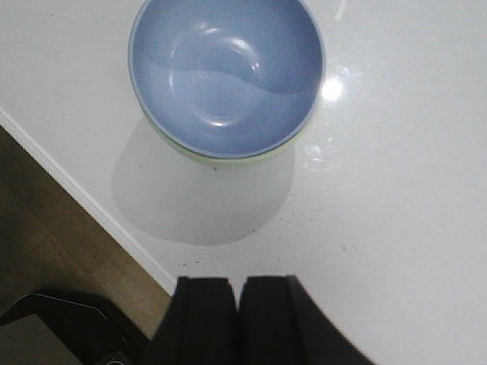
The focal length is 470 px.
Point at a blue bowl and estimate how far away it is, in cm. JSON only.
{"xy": [226, 58], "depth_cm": 38.1}
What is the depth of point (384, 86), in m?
0.41
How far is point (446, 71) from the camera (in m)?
0.41
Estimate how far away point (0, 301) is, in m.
1.02
